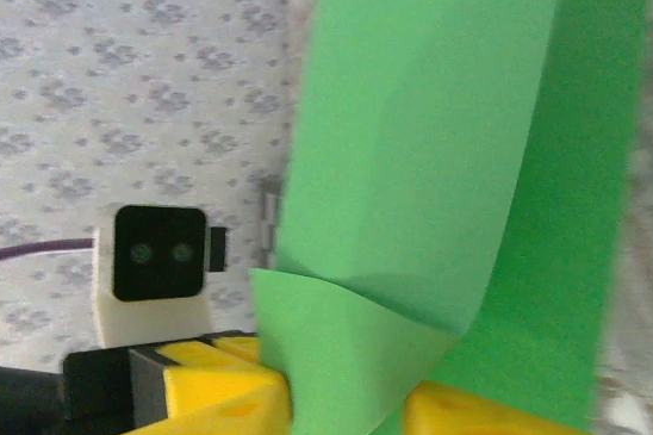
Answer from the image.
Relative to my fingers, the green paper at [462, 22] is on my right.
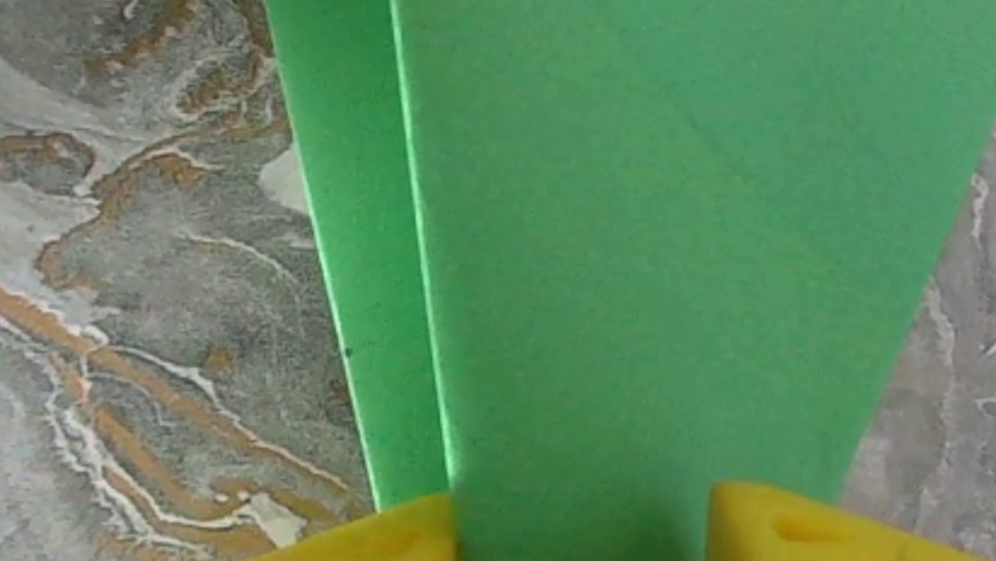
Relative to my fingers, the green paper at [334, 44] is on my left.
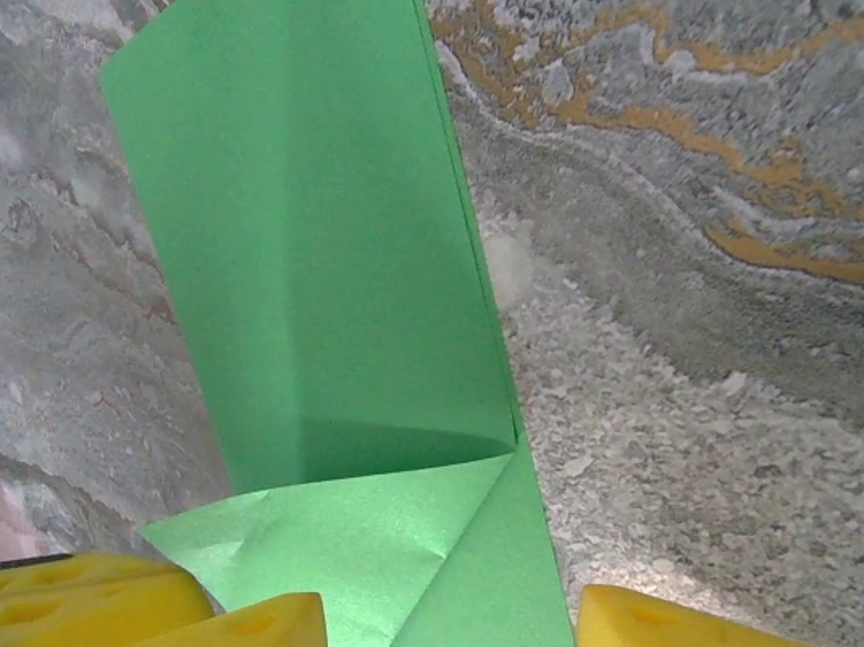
Relative to my fingers, the green paper sheet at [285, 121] is on my left.
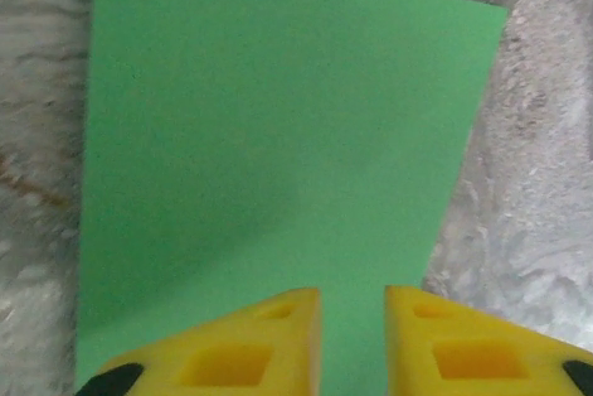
Relative to my fingers, the green sheet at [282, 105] is on my left.
